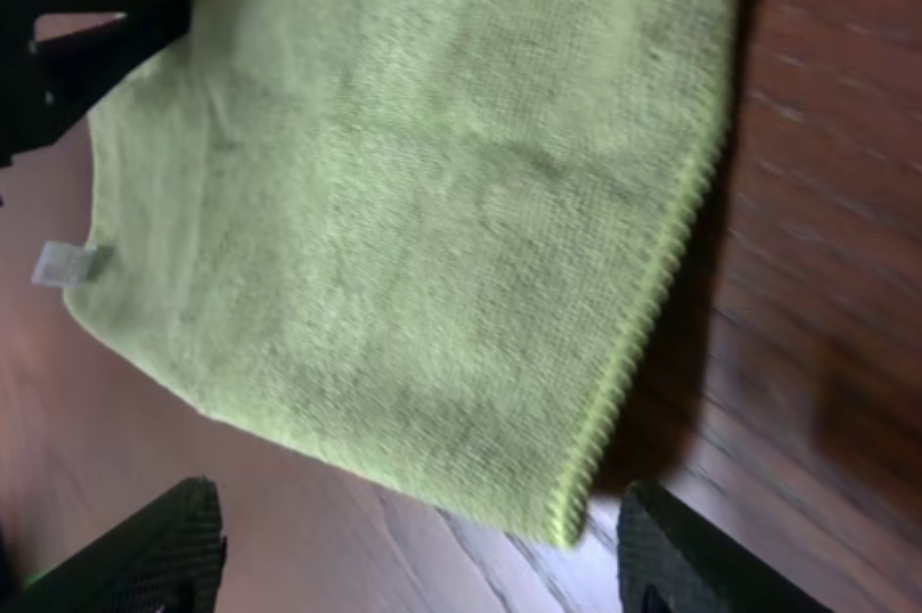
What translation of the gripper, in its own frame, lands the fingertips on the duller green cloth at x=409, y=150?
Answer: Left: 0.002 m, up: 0.035 m, forward: 0.098 m.
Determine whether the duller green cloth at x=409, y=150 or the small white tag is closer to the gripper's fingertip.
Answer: The duller green cloth.
